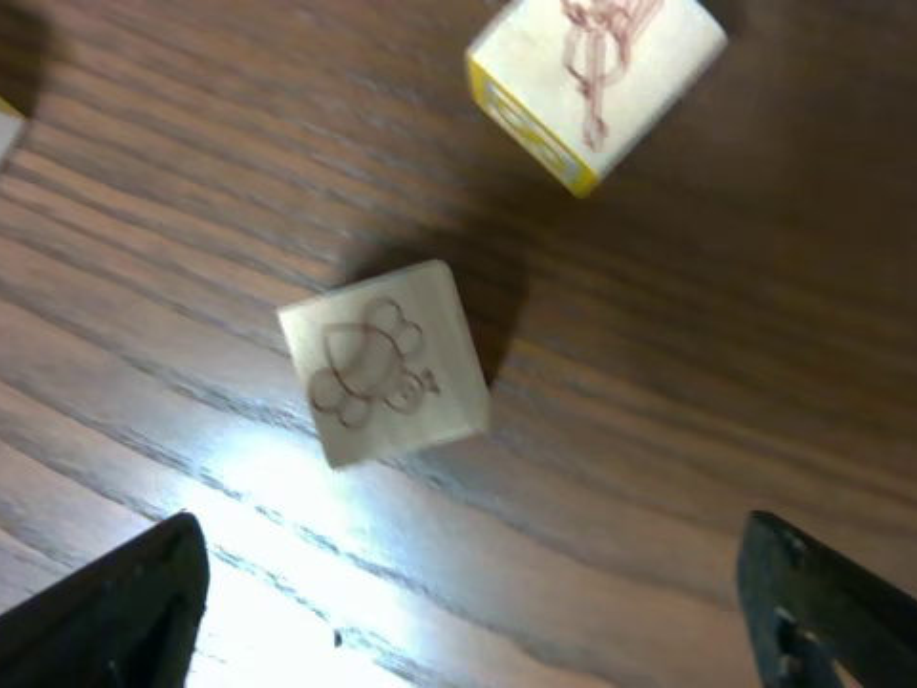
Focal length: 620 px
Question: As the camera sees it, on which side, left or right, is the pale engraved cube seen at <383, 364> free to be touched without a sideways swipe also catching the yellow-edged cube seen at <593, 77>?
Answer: Left

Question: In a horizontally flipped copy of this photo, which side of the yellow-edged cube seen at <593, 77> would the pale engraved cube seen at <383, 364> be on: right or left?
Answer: Right

